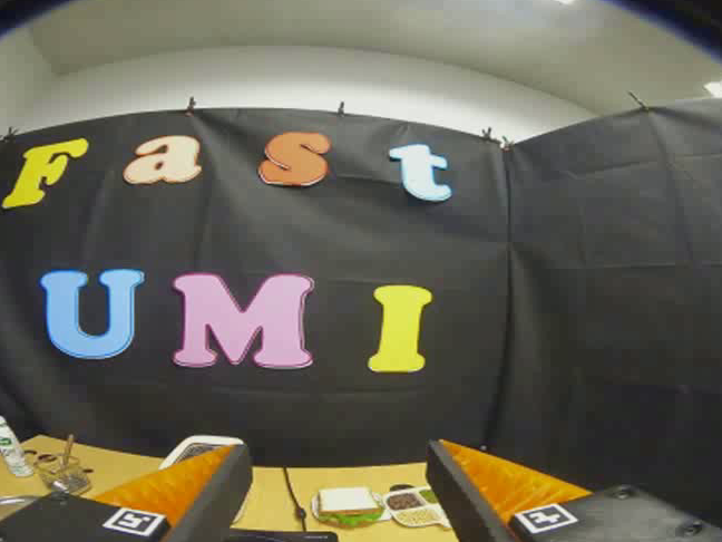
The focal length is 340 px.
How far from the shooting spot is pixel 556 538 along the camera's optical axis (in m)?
0.043

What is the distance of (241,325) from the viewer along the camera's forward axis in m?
0.872

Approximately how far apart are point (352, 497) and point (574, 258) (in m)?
0.917

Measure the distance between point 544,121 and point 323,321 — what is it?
1583 mm

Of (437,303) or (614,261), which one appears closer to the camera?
(614,261)

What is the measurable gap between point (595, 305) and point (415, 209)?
63.3cm

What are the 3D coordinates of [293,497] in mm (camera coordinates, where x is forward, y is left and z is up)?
(561, 141, -548)

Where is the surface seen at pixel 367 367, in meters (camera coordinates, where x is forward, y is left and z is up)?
(0.921, -0.019, -0.306)

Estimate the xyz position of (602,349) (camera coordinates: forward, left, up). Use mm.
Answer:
(698, -657, -193)

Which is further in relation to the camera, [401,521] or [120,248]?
[120,248]

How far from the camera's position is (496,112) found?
1.252m

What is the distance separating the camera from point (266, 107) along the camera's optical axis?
1001mm

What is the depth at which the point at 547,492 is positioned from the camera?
72mm

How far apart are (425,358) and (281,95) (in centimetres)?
115.4

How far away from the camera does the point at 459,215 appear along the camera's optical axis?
1.071 m

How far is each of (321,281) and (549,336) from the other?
702 mm

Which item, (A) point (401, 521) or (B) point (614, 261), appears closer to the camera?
(A) point (401, 521)

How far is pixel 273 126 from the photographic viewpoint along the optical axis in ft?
3.244

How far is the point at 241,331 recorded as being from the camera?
2.852 ft

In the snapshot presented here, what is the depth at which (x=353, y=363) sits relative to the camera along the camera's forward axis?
91.5cm

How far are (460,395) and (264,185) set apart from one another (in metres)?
0.949
